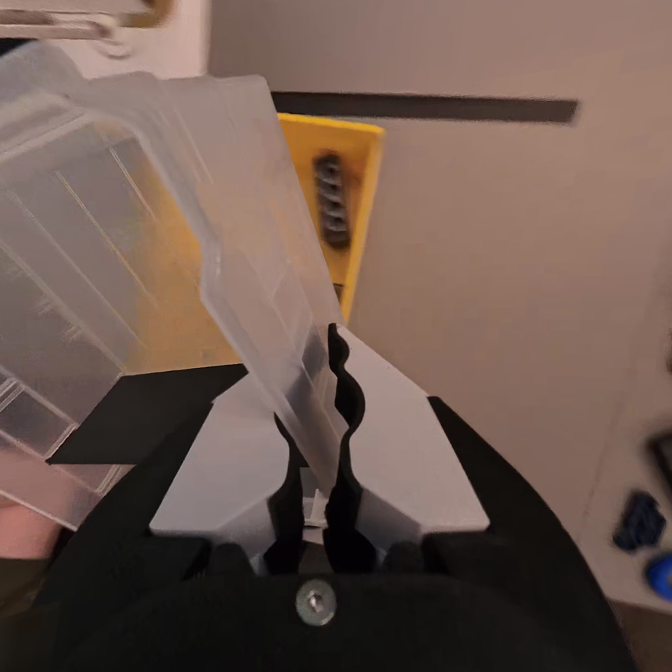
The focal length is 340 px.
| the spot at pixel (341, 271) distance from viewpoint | 442 mm |
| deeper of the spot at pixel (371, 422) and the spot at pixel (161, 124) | The spot at pixel (371, 422) |
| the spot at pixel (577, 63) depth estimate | 394 mm |
